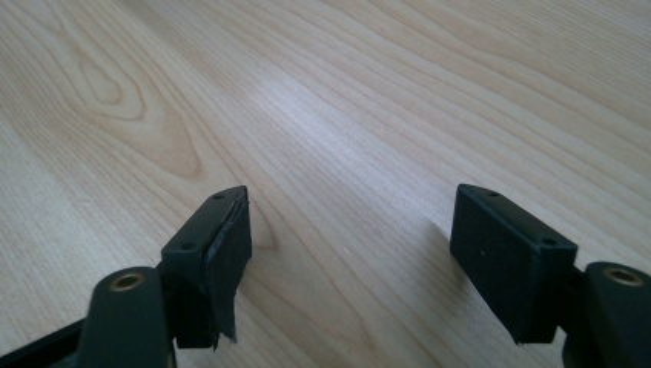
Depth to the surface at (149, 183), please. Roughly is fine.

The surface at (149, 183) sits about 12 cm away.

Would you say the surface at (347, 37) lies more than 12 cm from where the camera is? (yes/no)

yes

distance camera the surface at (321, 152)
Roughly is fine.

Approximately 12 cm.

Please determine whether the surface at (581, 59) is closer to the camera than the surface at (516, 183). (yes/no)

no

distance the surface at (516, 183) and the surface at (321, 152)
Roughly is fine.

7 cm or so.

